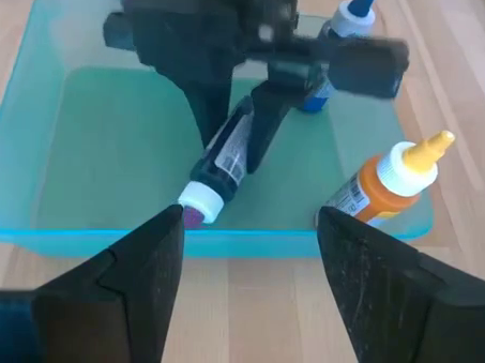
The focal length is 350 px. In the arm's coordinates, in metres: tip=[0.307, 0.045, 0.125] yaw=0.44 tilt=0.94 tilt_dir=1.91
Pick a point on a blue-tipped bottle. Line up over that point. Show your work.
Blue-tipped bottle: at (338, 26)
Where the gripper would land: (204, 312)
Offset right in the image ≈ 0.083 m
Offset up in the image ≈ 0.178 m
Image right, in the arm's axes = (cos(yaw), sin(yaw)) = (cos(0.44), sin(0.44)) = (0.905, 0.426)
Image up, in the arm's axes = (-sin(yaw), cos(yaw)) = (-0.426, 0.905)
Move = offset right × image right + offset up × image up = 0.083 × (0.905, 0.426) + 0.178 × (-0.426, 0.905) = (-0.001, 0.196) m
Goal = tip + move = (0.307, 0.045) + (-0.001, 0.196) = (0.306, 0.241) m
Distance to move = √((-0.001)² + 0.196²) = 0.196 m
Already lined up (within 0.02 m)? 0.196 ≥ 0.02, so no
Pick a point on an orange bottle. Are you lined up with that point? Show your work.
Orange bottle: at (390, 186)
Where the gripper would land: (204, 312)
Offset right in the image ≈ 0.090 m
Offset up in the image ≈ 0.051 m
Image right, in the arm's axes = (cos(yaw), sin(yaw)) = (cos(0.44), sin(0.44)) = (0.905, 0.426)
Image up, in the arm's axes = (-sin(yaw), cos(yaw)) = (-0.426, 0.905)
Move = offset right × image right + offset up × image up = 0.090 × (0.905, 0.426) + 0.051 × (-0.426, 0.905) = (0.060, 0.084) m
Goal = tip + move = (0.307, 0.045) + (0.060, 0.084) = (0.367, 0.129) m
Distance to move = √(0.060² + 0.084²) = 0.103 m
Lined up (within 0.02 m)? 0.103 ≥ 0.02, so no
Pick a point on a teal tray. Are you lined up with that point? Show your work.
Teal tray: at (4, 207)
Where the gripper would land: (204, 312)
Offset right in the image ≈ -0.128 m
Offset up in the image ≈ 0.052 m
Image right, in the arm's axes = (cos(yaw), sin(yaw)) = (cos(0.44), sin(0.44)) = (0.905, 0.426)
Image up, in the arm's axes = (-sin(yaw), cos(yaw)) = (-0.426, 0.905)
Move = offset right × image right + offset up × image up = -0.128 × (0.905, 0.426) + 0.052 × (-0.426, 0.905) = (-0.138, -0.007) m
Goal = tip + move = (0.307, 0.045) + (-0.138, -0.007) = (0.169, 0.038) m
Distance to move = √((-0.138)² + (-0.007)²) = 0.138 m
Lined up (within 0.02 m)? 0.138 ≥ 0.02, so no
